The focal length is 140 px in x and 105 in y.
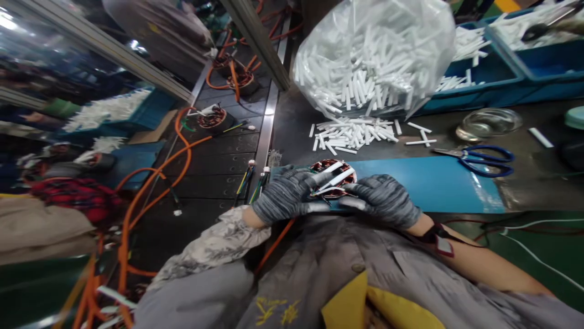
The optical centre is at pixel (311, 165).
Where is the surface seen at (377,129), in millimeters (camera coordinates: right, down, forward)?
(174, -126, 379)

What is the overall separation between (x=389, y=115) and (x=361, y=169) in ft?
0.689

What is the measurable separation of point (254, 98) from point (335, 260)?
28.93 inches

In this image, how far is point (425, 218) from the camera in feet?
0.774

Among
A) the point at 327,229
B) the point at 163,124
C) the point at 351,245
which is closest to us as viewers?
the point at 351,245

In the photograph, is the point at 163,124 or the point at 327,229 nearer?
the point at 327,229

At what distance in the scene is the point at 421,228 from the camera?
231mm

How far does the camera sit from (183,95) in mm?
707

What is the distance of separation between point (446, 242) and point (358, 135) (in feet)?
1.020

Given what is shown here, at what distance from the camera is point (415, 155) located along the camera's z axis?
35.2 centimetres

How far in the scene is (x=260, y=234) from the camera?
25.4cm

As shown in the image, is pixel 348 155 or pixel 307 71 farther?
pixel 348 155

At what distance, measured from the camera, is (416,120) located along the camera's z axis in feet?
1.280

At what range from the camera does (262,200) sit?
0.818 ft

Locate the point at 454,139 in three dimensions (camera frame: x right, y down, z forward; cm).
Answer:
(34.7, -8.4, 34.9)

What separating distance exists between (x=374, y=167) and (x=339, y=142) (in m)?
0.130

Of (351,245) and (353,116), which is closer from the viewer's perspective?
(351,245)

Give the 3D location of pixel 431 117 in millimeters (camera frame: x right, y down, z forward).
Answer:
(324, -173, 389)

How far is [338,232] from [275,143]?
38.9cm

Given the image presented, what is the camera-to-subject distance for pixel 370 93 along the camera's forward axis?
320 mm

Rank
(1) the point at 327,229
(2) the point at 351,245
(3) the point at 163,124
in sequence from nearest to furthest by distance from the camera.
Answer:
(2) the point at 351,245 → (1) the point at 327,229 → (3) the point at 163,124

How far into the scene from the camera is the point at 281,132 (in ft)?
1.590

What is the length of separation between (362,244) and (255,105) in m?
0.690
